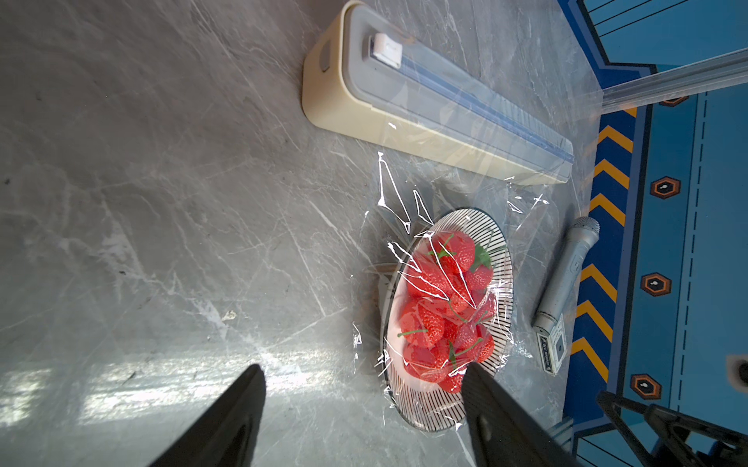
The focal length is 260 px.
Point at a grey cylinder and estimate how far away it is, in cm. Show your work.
Position in the image: (583, 236)
Edge pixels: (536, 331), (591, 218)
Apparent size = sqrt((591 - 536)^2 + (331 - 218)^2) = 126 px
Actual size: about 22.9 cm
Distance = focal length * actual size / apparent size = 260 * 22.9 / 126 = 47.3 cm
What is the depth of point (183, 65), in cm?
15.0
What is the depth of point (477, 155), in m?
0.241
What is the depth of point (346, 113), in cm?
16.7
